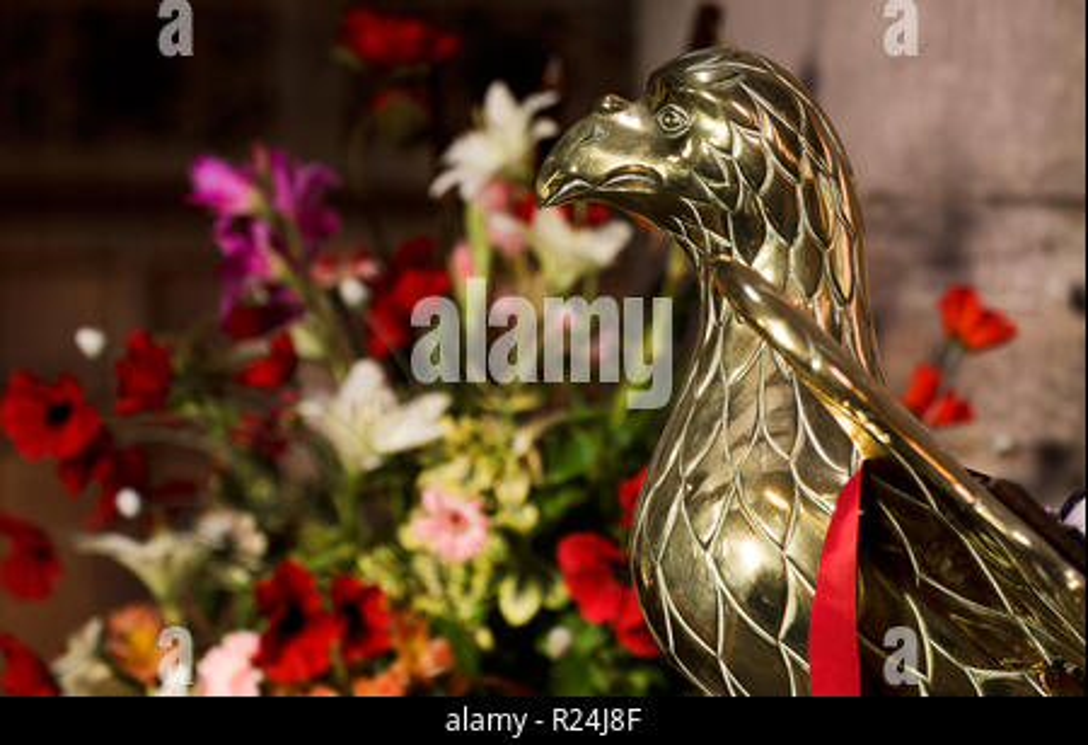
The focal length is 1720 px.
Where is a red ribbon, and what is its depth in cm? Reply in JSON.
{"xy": [837, 603], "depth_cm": 90.5}
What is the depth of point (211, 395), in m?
1.406
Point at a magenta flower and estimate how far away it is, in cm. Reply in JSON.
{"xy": [264, 218], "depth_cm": 136.0}
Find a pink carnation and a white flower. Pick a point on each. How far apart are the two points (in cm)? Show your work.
Pink carnation: pixel (453, 526), depth: about 123.2 cm
White flower: pixel (373, 417), depth: about 127.4 cm
Offset in the image plane: about 9.8 cm
Depth offset = 127.4 - 123.2 = 4.2 cm
Total distance = sqrt(offset in the image plane^2 + depth offset^2) = sqrt(9.8^2 + 4.2^2) = 10.7 cm
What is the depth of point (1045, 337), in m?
1.405
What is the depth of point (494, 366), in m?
1.363
